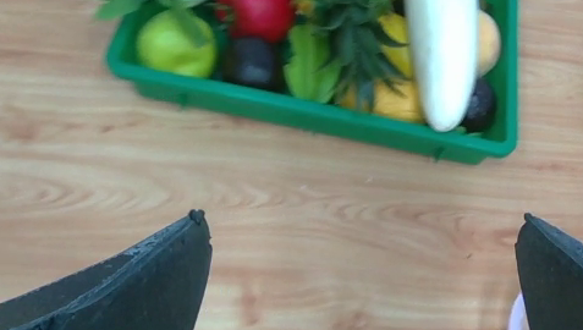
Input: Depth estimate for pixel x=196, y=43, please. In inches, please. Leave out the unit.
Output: 19
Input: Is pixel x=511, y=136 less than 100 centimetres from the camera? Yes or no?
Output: yes
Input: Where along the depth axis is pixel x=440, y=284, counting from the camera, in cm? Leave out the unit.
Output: 47
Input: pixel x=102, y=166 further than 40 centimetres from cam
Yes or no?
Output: yes
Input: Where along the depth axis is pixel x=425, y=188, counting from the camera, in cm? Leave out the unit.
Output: 50
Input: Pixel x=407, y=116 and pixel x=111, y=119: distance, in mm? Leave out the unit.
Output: 273
